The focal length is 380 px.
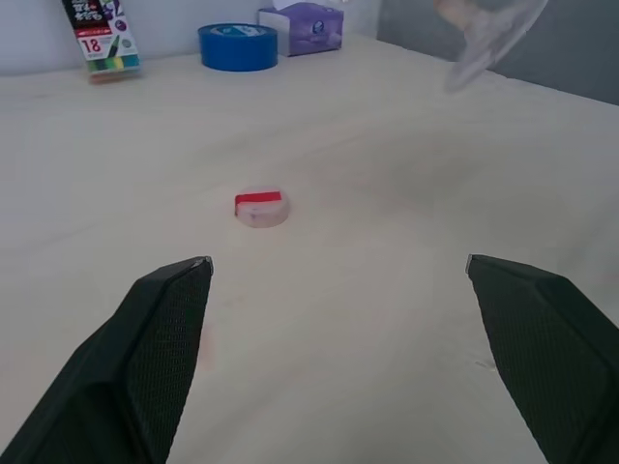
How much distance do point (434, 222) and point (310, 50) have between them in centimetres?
48.7

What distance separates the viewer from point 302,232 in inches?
10.29

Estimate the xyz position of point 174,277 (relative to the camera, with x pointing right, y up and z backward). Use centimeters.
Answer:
(-2.9, -0.9, -8.1)

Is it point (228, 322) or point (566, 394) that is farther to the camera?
point (228, 322)

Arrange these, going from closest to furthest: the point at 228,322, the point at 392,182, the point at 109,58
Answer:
the point at 228,322, the point at 392,182, the point at 109,58

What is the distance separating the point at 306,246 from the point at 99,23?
1.396 ft

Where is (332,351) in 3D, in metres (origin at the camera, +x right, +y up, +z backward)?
(0.011, -0.058, -0.187)

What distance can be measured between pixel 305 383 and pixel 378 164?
223 millimetres

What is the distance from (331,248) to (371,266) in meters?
0.029

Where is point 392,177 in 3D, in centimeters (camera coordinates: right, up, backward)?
(7.0, 4.8, -32.4)

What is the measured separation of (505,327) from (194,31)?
0.661m

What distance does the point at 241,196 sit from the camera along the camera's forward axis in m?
0.264

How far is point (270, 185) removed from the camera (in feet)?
1.006

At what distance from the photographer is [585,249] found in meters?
0.256

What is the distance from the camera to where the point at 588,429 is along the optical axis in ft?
0.199

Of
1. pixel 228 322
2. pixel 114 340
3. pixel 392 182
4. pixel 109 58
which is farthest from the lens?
pixel 109 58

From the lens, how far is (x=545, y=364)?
0.070m

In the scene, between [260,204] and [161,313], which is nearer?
[161,313]

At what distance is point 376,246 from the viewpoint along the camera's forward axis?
252mm

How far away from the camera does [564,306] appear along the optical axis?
69 mm

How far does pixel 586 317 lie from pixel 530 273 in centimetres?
1.6

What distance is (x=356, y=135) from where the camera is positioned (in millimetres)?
390

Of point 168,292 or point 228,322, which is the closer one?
point 168,292
